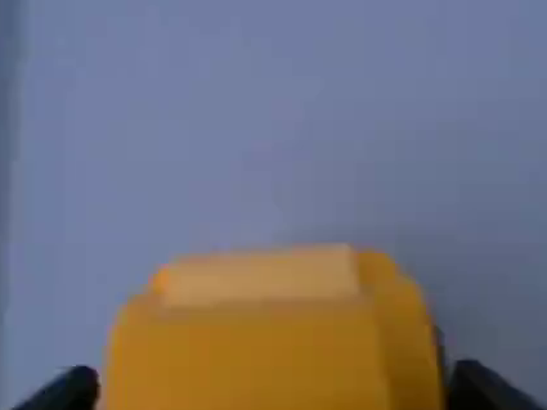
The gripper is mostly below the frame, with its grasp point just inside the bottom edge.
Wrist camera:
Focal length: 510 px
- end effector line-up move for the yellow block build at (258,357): 3 mm to the left, 22 mm up.
